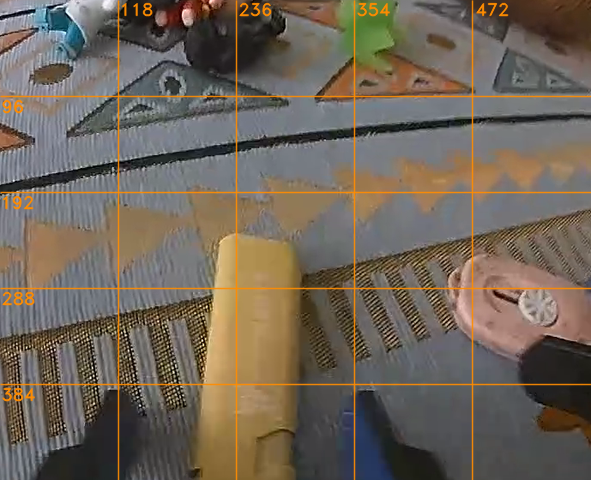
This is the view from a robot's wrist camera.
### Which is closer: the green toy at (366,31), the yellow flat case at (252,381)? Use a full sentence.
Of the green toy at (366,31) and the yellow flat case at (252,381), the one in front from the camera's view is the yellow flat case.

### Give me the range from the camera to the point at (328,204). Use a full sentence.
The z-distance from the camera to the point at (328,204) is 17.5 centimetres.

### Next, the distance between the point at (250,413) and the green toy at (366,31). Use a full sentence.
In the real scene, the point at (250,413) and the green toy at (366,31) are separated by 18.0 centimetres, point to point.

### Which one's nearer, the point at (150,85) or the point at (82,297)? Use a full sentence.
The point at (150,85) and the point at (82,297) differ in depth, and the closer of them is the point at (82,297).

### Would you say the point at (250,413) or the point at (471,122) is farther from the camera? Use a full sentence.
Of the point at (250,413) and the point at (471,122), the camera is farther from the point at (471,122).

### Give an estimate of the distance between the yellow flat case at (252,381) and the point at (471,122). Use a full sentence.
Measured point to point, the yellow flat case at (252,381) and the point at (471,122) are 16.1 centimetres apart.

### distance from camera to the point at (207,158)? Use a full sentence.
From the viewpoint of this photo, the point at (207,158) is 17.8 centimetres away.

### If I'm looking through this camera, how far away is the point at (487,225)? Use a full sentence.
The depth of the point at (487,225) is 18.4 centimetres.

